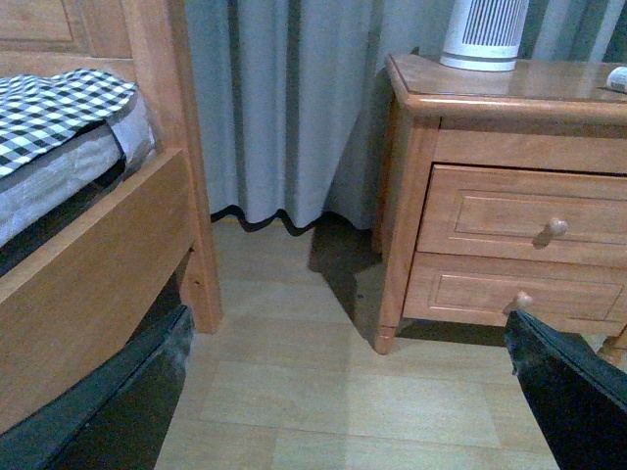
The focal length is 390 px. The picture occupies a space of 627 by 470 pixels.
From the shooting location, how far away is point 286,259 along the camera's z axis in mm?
1017

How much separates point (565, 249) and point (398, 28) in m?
0.538

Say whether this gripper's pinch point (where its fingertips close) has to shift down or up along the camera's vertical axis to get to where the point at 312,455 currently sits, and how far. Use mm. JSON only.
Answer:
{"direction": "down", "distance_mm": 302}

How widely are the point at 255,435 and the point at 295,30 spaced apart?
0.803 m

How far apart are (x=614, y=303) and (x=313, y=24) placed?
2.486 feet

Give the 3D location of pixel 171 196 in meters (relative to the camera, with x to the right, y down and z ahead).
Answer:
(-0.195, -0.061, 0.540)

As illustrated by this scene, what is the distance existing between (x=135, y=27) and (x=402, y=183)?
0.395m

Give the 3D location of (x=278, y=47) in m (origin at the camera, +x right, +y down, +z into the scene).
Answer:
(-0.078, -0.435, 0.876)

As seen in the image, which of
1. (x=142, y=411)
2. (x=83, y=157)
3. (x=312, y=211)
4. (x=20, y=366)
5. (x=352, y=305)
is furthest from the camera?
(x=312, y=211)

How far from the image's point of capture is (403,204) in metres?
0.565

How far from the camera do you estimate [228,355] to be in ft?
2.429

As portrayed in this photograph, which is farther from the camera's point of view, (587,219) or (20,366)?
(587,219)

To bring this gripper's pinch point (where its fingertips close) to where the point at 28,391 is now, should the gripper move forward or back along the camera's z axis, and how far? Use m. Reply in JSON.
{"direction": "forward", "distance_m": 0.195}

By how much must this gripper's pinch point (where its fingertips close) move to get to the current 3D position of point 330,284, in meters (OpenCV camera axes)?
(0.033, 0.083, 0.836)

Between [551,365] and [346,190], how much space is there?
1001 mm

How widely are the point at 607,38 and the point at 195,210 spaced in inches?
33.63

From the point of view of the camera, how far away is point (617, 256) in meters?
0.574

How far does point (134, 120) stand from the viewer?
0.479m

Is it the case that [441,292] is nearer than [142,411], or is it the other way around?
[142,411]

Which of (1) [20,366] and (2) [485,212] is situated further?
(2) [485,212]

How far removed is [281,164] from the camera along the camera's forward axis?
1045 millimetres

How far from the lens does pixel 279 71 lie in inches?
35.62

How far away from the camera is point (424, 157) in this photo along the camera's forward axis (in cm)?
52.5

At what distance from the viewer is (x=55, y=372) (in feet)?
1.062

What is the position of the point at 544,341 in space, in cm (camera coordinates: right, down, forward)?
(5.1, 2.2, 8.5)

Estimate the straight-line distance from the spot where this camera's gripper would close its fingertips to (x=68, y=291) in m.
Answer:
0.324

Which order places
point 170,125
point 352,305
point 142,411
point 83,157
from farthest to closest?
point 352,305
point 170,125
point 83,157
point 142,411
